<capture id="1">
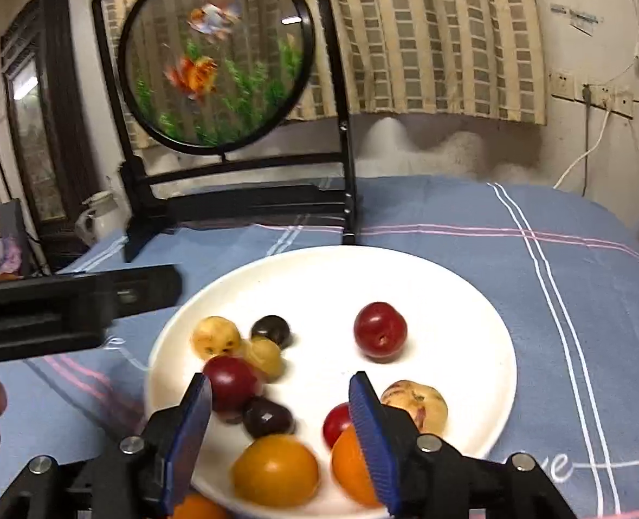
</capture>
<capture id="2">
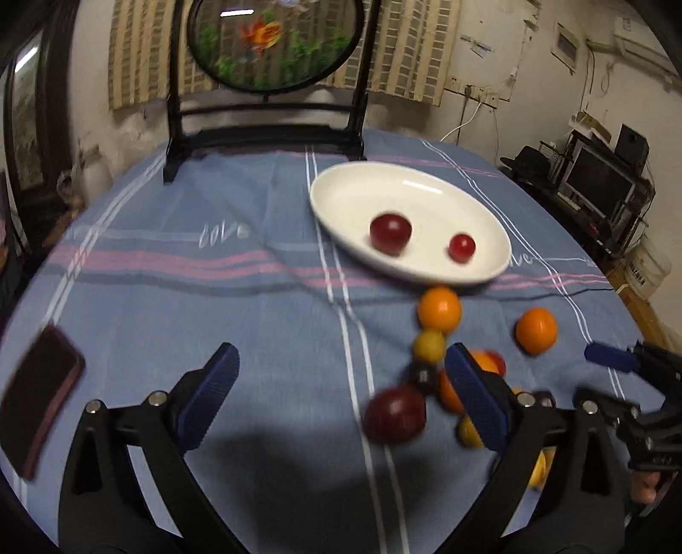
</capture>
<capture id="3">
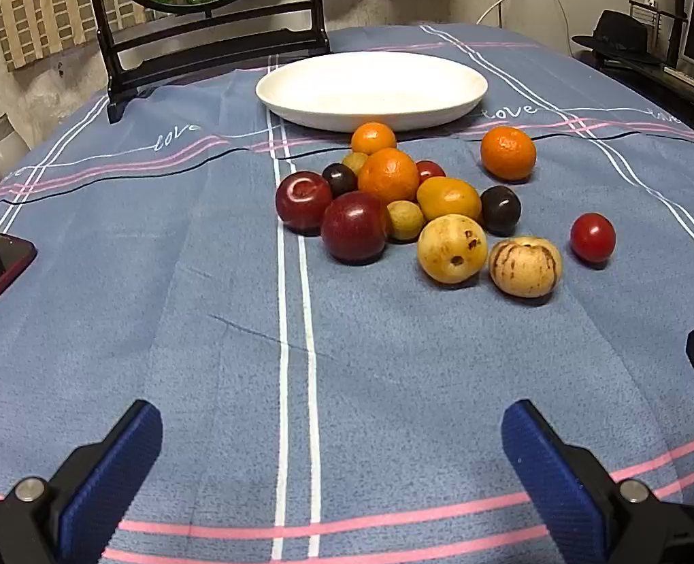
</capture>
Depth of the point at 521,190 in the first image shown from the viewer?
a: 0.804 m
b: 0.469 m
b
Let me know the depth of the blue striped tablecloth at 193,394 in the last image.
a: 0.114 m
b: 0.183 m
b
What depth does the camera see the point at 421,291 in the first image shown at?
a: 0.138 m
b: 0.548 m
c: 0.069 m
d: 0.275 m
d
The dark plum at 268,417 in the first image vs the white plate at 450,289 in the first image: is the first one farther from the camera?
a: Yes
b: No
b
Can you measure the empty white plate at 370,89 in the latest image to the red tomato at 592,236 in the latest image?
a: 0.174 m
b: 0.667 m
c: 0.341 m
c
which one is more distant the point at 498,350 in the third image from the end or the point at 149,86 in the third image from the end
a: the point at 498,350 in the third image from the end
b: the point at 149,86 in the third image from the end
b
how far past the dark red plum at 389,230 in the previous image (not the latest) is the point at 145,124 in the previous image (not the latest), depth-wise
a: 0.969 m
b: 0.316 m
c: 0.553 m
c
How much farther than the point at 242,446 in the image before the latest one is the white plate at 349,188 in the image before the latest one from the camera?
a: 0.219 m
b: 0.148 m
a
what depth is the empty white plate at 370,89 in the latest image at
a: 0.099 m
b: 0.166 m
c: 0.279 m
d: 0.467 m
d
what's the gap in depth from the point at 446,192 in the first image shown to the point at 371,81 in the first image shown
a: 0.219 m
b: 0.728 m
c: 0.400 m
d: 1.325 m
c
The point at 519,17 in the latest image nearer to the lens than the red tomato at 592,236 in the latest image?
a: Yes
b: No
b
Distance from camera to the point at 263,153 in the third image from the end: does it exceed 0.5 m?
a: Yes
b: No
a
